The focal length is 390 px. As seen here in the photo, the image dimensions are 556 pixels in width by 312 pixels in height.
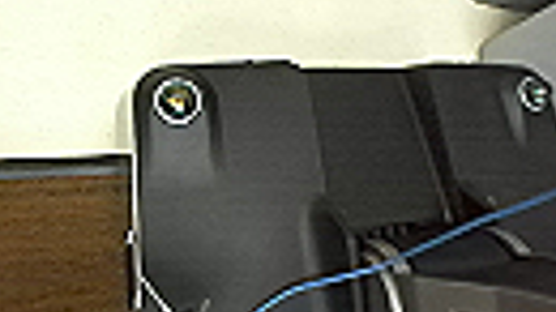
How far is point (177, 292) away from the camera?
40.8 cm

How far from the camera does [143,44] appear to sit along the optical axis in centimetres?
72.5

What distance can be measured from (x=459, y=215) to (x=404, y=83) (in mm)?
211

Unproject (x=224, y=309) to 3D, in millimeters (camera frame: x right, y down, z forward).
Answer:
(-57, 165, 413)

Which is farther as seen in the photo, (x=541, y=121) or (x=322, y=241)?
(x=541, y=121)

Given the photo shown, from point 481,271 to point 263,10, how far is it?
0.648m

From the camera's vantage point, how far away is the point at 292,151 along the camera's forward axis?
0.479 metres

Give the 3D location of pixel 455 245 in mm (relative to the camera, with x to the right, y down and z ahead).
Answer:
(185, 94, 416)

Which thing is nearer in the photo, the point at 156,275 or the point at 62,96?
the point at 156,275

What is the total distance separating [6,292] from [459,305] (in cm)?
65.5

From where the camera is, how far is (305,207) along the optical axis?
18.14 inches

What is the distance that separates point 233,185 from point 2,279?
452 millimetres

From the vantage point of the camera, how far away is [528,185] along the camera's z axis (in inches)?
22.61

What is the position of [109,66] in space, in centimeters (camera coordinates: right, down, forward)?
(-31.1, -16.6, 70.0)

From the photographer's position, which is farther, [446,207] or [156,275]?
[446,207]

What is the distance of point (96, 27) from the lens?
2.309ft

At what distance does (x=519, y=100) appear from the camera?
0.604 m

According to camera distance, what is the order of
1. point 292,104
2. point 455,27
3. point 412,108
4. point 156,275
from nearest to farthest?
point 156,275
point 292,104
point 412,108
point 455,27

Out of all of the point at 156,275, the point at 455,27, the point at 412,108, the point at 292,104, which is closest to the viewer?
the point at 156,275

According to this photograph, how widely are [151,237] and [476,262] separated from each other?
33.6 cm

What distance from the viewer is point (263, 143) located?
0.473 meters

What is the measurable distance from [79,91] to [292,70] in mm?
413

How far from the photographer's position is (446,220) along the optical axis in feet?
1.764
